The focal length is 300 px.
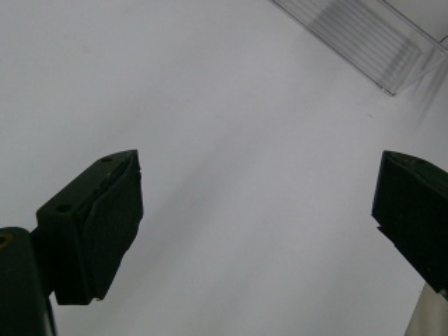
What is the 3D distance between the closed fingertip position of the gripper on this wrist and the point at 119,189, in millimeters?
51

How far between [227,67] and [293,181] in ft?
0.405

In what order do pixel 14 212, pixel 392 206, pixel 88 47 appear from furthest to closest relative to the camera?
1. pixel 88 47
2. pixel 14 212
3. pixel 392 206

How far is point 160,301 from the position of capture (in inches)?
8.37

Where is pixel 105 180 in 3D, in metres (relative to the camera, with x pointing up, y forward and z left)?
(-0.003, 0.082, 0.031)

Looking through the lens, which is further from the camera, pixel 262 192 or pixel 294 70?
pixel 294 70

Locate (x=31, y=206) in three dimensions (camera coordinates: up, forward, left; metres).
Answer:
(-0.027, 0.217, 0.133)

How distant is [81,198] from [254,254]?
0.183 metres

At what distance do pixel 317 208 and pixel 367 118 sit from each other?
0.118m

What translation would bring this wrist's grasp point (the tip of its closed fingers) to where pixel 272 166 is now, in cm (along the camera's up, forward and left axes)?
(0.4, 15.3, -2.7)

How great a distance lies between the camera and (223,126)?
10.51 inches

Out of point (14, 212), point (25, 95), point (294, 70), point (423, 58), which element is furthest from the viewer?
point (423, 58)

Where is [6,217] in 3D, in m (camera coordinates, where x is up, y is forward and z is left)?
(-0.034, 0.211, 0.147)

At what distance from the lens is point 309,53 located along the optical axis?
316mm

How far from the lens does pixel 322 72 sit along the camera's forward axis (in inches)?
12.26

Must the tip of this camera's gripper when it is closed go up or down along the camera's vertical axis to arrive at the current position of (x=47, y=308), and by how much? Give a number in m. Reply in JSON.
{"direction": "down", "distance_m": 0.022}

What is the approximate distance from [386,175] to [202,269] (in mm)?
166

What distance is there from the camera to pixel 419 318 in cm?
24.6

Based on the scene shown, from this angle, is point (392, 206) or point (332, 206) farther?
point (332, 206)

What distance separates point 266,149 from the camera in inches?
10.57

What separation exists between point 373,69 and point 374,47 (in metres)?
0.033

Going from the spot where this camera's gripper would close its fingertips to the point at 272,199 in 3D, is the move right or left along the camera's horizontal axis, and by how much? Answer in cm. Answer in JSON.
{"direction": "right", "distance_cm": 2.5}

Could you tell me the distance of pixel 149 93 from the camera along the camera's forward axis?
0.263 m

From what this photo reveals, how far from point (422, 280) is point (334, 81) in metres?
0.206

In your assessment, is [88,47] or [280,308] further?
[88,47]

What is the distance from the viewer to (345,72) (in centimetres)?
31.8

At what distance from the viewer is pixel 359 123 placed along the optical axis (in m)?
0.299
